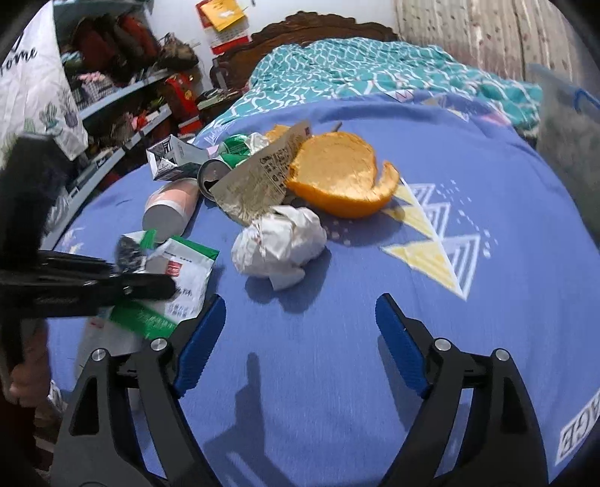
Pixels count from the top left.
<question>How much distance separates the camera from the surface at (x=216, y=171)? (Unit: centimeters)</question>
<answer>Around 25.3 centimeters.</answer>
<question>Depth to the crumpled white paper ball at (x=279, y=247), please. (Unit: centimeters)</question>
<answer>Around 14.7 centimeters.</answer>
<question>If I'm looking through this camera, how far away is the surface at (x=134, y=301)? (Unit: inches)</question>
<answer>Around 5.2 inches.</answer>
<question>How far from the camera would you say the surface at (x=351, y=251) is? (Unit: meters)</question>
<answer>Around 0.185 meters.</answer>
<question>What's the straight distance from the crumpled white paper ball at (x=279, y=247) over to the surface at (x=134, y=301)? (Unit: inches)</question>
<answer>Around 4.5 inches.</answer>
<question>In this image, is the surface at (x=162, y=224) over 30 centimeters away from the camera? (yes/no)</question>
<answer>No.</answer>
